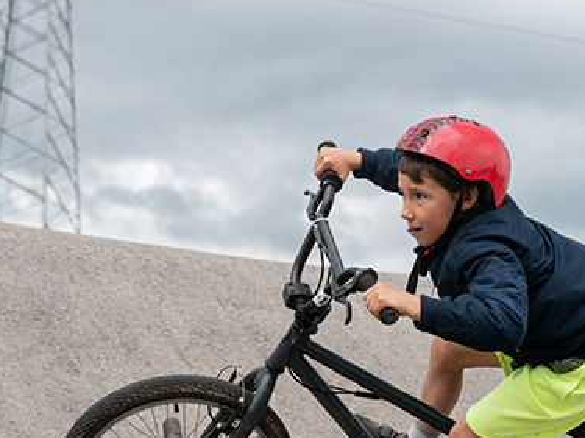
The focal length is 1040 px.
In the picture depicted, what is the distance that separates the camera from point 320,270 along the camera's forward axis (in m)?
3.75

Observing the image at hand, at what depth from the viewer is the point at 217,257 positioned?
743 cm

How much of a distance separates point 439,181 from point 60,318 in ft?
11.1

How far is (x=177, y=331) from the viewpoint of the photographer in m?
6.45

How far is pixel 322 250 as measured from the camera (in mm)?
3665

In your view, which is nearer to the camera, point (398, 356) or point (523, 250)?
point (523, 250)

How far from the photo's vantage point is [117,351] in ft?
20.1

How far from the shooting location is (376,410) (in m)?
6.26

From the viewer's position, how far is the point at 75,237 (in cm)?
722

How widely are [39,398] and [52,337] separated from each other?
0.60 m

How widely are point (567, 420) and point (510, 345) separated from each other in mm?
601

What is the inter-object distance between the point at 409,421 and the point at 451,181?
10.6 ft

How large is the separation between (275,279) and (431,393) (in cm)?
327

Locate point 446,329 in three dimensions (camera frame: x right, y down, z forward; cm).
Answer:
(47, 34, 312)

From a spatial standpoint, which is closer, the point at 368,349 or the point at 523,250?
the point at 523,250

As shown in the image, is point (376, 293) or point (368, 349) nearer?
point (376, 293)

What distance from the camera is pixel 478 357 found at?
401cm

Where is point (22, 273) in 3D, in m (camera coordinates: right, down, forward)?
(-1.60, 0.34, 6.55)

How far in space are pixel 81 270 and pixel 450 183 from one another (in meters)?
3.80

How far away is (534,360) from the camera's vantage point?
3574 mm

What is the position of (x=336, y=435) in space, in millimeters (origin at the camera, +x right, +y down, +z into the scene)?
(246, 1239, 5872)
